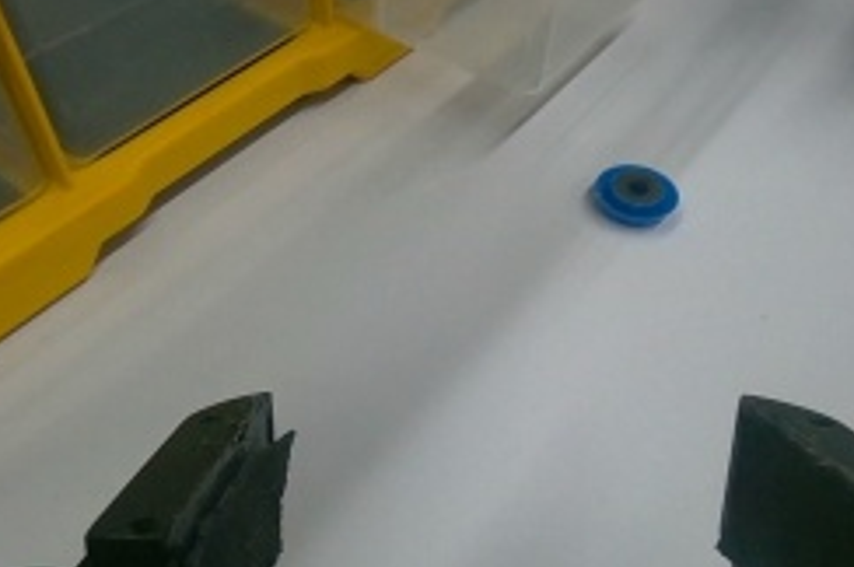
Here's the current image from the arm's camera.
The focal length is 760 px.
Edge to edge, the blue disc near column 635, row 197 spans 3.0 cm.
